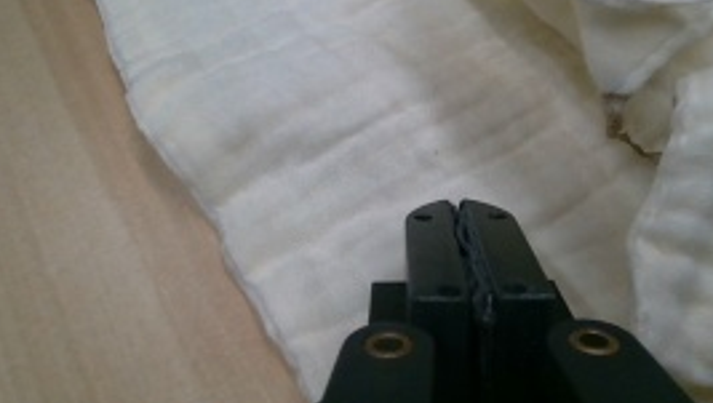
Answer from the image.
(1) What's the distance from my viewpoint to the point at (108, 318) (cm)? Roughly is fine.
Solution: Looks like 12 centimetres.
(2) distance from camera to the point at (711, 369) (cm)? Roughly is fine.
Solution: Maybe 8 centimetres.
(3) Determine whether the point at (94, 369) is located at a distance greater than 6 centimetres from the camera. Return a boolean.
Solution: True
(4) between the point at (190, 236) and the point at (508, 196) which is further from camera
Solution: The point at (190, 236) is further away.
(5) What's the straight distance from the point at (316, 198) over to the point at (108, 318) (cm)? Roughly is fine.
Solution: Around 5 centimetres, point to point.
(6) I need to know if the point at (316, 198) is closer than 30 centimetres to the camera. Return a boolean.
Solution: True
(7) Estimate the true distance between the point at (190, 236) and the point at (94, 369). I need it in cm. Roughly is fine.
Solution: 3 centimetres
